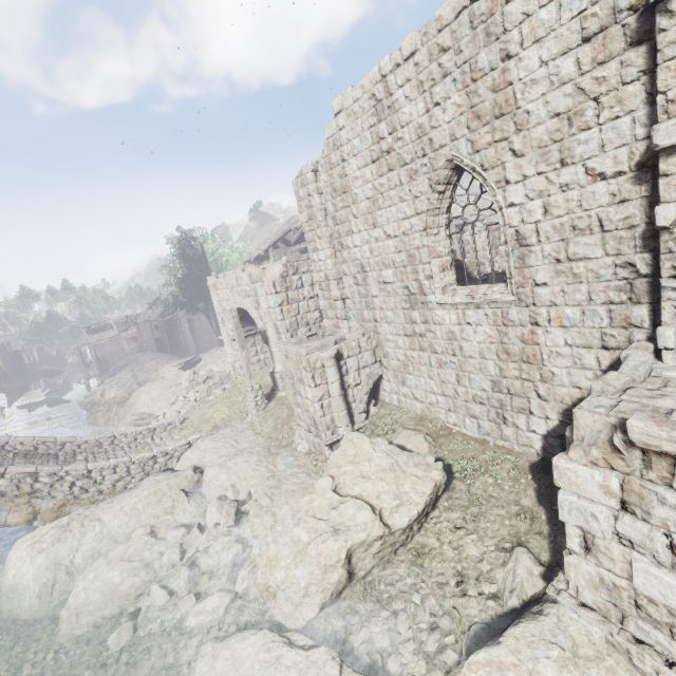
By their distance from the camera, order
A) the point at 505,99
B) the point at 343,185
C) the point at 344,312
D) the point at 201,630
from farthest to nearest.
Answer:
the point at 344,312
the point at 343,185
the point at 201,630
the point at 505,99

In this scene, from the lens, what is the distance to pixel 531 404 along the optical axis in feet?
24.9

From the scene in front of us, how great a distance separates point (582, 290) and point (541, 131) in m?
2.96

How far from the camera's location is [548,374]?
281 inches

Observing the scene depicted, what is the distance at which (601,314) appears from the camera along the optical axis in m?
6.08

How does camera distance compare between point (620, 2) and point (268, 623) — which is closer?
point (620, 2)

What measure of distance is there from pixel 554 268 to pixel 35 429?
1827 inches

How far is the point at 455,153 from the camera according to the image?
7.40 metres

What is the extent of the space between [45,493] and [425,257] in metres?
14.8

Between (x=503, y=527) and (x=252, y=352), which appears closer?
(x=503, y=527)

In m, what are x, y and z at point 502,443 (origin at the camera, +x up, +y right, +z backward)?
(-2.63, 4.11, -8.46)

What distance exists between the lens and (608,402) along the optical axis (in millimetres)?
4434

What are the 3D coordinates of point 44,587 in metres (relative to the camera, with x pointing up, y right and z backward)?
(-7.33, -8.60, -9.92)

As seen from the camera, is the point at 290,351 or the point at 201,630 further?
the point at 290,351

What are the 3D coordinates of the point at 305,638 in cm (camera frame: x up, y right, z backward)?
(-549, -59, -617)

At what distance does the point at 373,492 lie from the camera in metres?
6.96

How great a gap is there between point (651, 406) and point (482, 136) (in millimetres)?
5667

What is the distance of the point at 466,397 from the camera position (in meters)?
8.98

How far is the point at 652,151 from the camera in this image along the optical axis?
4992mm

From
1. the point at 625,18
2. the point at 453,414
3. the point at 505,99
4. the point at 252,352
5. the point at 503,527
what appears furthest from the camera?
the point at 252,352

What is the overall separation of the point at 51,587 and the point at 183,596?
201 inches

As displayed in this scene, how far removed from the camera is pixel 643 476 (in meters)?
3.68

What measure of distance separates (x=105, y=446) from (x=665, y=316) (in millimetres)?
19916
